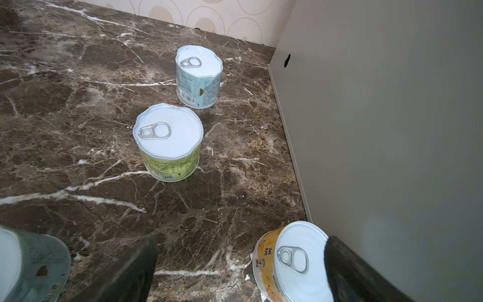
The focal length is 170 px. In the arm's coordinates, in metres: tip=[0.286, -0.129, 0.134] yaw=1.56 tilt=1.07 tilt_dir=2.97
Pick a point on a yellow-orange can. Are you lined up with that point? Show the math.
Yellow-orange can: pixel (289, 267)
Going straight down, the gripper lands at: (206, 261)
Gap right in the picture: about 0.070 m
Gap up in the picture: about -0.008 m
Picture right, in the arm's axes = (cos(yaw), sin(yaw)) = (cos(1.56), sin(1.56)) = (0.011, 1.000)
Picture up, in the arm's axes = (-sin(yaw), cos(yaw)) = (-1.000, 0.011)
Move = gap right * picture right + gap up * picture up = 0.070 * (0.011, 1.000) + (-0.008) * (-1.000, 0.011) = (0.009, 0.070) m
New position = tip + move = (0.286, -0.129) + (0.009, 0.070) = (0.295, -0.059) m
Distance to move = sqrt(0.009^2 + 0.070^2) = 0.071 m
Lined up (within 0.02 m)? 0.071 >= 0.02, so no
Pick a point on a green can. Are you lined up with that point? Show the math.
Green can: pixel (168, 127)
Going straight down, the gripper lands at: (206, 261)
Gap right in the picture: about -0.064 m
Gap up in the picture: about 0.121 m
Picture right, in the arm's axes = (cos(yaw), sin(yaw)) = (cos(1.56), sin(1.56)) = (0.011, 1.000)
Picture up, in the arm's axes = (-sin(yaw), cos(yaw)) = (-1.000, 0.011)
Move = gap right * picture right + gap up * picture up = -0.064 * (0.011, 1.000) + 0.121 * (-1.000, 0.011) = (-0.122, -0.063) m
New position = tip + move = (0.286, -0.129) + (-0.122, -0.063) = (0.164, -0.192) m
Distance to move = sqrt((-0.122)^2 + (-0.063)^2) = 0.137 m
Lined up (within 0.02 m)? 0.137 >= 0.02, so no
